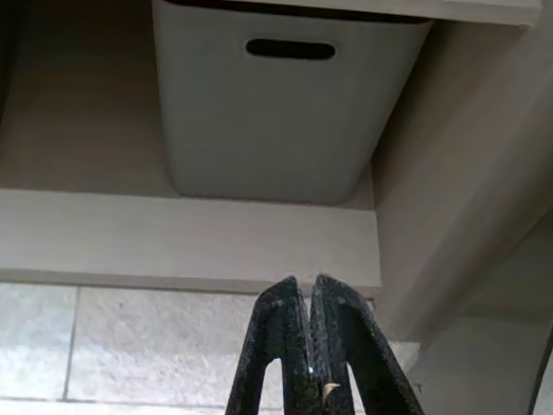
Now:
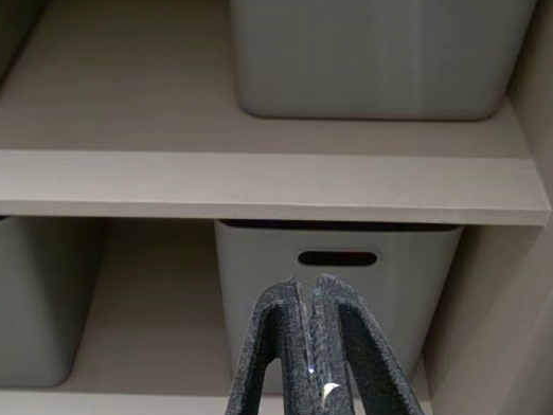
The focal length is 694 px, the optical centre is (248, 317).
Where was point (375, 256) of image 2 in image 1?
[333, 49]
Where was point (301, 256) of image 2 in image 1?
[249, 44]
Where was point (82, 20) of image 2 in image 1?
out of view
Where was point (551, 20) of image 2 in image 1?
out of view
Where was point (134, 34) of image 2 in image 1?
out of view
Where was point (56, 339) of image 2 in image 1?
out of view
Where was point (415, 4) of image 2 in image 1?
out of view
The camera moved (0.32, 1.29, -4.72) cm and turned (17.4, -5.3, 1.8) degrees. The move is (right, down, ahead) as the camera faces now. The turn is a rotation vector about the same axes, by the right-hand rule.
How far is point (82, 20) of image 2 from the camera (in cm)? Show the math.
Match in image 1: out of view, so can't triangulate
Depth by eye ~ 74.1 cm
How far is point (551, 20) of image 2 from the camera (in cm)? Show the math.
Match in image 1: out of view, so can't triangulate
Depth by eye ~ 53.2 cm
